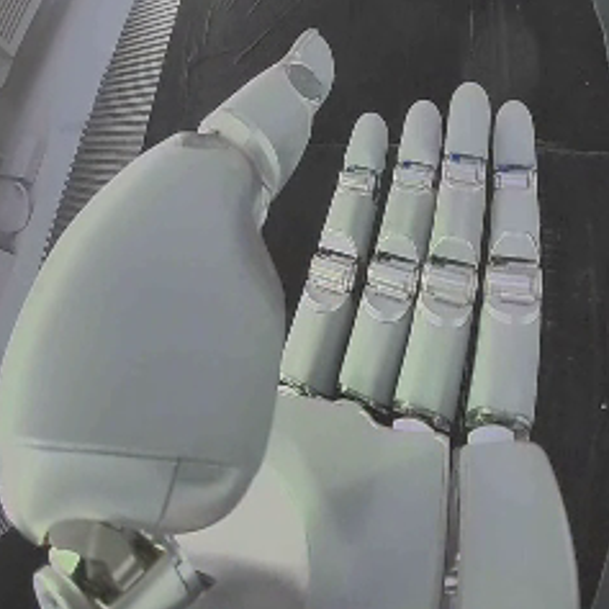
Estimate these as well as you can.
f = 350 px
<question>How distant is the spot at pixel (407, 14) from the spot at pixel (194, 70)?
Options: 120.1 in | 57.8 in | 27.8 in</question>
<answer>27.8 in</answer>
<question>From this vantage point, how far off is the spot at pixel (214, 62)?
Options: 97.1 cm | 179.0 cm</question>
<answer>97.1 cm</answer>
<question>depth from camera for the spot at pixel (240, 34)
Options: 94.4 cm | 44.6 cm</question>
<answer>94.4 cm</answer>
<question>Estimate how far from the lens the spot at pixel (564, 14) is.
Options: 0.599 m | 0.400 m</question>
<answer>0.599 m</answer>
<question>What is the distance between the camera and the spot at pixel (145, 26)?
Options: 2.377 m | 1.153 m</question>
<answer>1.153 m</answer>
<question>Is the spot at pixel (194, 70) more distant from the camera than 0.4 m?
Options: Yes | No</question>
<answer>Yes</answer>
